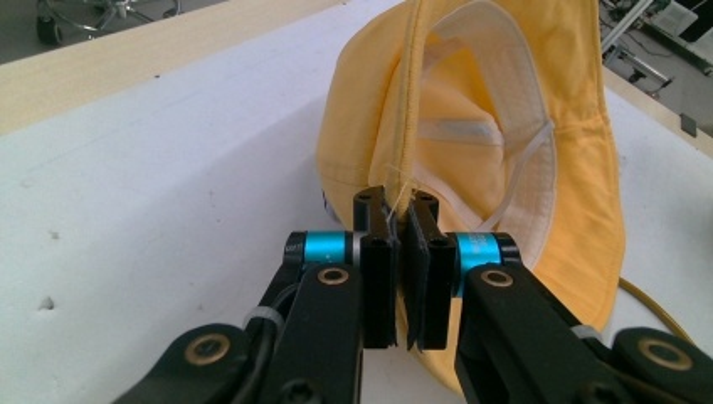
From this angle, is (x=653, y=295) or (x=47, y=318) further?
(x=653, y=295)

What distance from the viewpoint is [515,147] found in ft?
0.738

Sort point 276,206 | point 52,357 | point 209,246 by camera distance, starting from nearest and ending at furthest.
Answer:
point 52,357, point 209,246, point 276,206

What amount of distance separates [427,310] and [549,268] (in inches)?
6.45

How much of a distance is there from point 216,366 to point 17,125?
24.5 centimetres

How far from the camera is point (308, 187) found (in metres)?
0.224

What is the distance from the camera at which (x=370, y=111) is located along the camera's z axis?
13.9 centimetres

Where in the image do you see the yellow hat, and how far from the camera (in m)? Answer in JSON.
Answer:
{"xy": [505, 133], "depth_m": 0.224}

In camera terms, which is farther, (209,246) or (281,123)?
(281,123)

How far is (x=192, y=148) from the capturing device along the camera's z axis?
0.703ft

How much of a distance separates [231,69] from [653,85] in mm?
2814

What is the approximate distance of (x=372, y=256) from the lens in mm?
81

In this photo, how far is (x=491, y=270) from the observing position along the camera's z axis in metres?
0.074

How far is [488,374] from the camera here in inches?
2.74

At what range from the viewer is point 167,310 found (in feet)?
0.538

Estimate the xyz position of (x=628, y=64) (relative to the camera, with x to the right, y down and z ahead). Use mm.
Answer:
(1676, -848, 2236)

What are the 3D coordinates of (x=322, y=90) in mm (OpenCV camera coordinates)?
(-26, -85, 277)

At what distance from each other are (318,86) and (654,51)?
3368mm
